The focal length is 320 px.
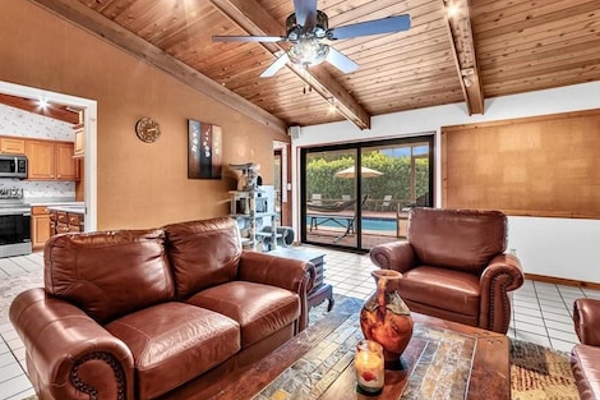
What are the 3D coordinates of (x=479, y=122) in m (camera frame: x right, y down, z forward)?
(2.41, -1.07, 4.68)

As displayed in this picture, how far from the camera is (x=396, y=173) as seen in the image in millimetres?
5554

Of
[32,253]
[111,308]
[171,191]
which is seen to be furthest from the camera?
[32,253]

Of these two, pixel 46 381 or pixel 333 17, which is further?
pixel 333 17

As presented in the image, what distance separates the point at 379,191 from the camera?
18.8 ft

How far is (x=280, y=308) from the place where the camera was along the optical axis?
2099mm

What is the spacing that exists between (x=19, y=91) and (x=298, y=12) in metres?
2.59

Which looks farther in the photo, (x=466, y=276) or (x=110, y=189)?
(x=110, y=189)

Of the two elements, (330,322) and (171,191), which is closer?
(330,322)

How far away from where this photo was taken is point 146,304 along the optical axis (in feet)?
6.30

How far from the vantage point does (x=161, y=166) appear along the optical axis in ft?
12.9

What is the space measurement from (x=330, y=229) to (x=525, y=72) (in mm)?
3822

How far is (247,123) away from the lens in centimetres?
529

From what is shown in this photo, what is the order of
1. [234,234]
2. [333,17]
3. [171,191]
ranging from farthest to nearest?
[171,191] > [333,17] > [234,234]

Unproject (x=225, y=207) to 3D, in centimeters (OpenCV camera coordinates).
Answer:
(-117, 11, 489)

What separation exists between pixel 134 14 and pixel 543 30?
4022 millimetres

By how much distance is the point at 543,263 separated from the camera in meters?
4.40

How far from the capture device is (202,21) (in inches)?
127

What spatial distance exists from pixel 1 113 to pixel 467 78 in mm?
7066

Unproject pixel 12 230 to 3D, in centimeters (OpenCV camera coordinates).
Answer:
(-459, 49, 474)

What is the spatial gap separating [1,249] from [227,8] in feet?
16.6

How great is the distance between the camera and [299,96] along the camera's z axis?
5.08 metres

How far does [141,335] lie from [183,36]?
3238mm
